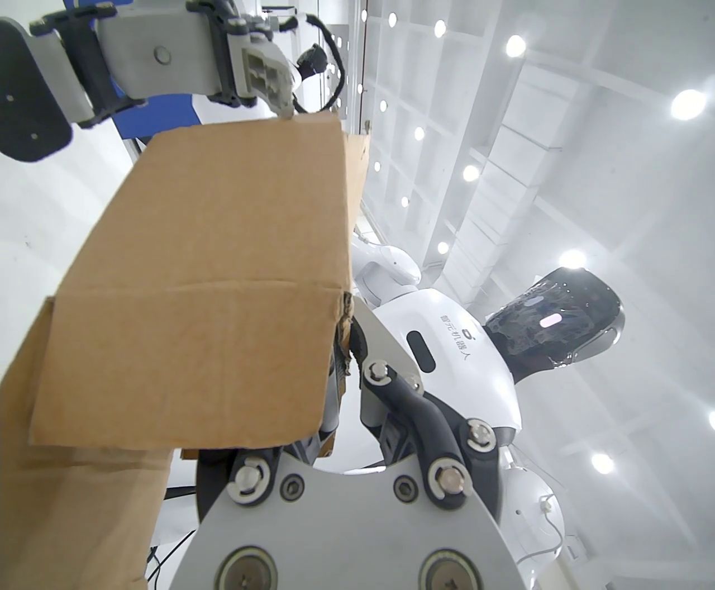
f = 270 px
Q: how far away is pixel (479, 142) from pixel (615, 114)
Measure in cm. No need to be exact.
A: Roughly 178 cm.
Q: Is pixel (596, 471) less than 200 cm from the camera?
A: No.
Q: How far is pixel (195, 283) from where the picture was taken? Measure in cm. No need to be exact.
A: Roughly 6 cm.
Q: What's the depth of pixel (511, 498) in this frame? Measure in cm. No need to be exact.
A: Roughly 33 cm.
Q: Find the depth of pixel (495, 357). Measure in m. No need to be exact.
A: Roughly 0.42 m.
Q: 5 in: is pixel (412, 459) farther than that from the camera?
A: No.
